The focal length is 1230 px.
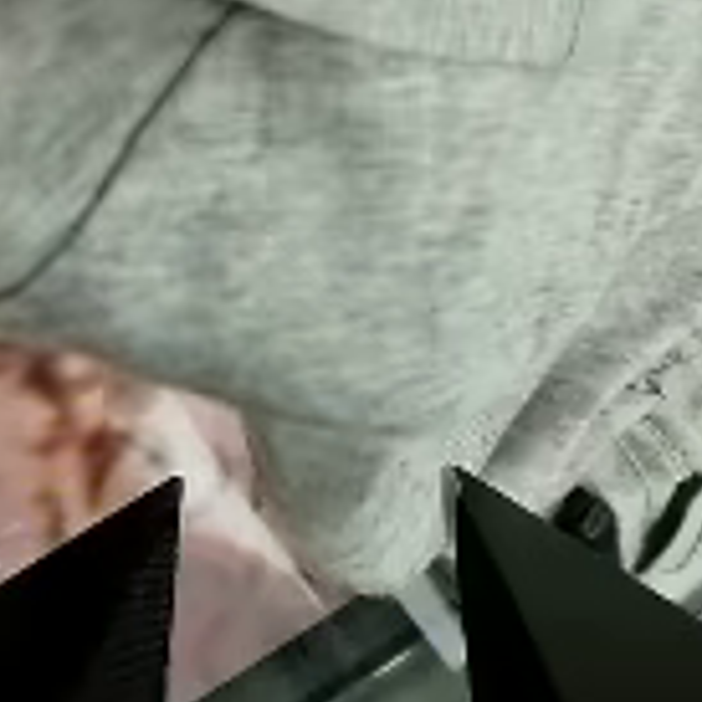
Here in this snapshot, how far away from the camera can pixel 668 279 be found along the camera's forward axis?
0.891 ft

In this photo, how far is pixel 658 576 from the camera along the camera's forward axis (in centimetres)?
43.1

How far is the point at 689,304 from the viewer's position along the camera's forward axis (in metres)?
0.284

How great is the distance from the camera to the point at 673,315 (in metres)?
0.281

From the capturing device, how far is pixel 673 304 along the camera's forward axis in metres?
0.279

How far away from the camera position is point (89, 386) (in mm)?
172

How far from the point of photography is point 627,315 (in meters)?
0.273

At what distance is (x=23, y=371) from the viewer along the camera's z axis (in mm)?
161
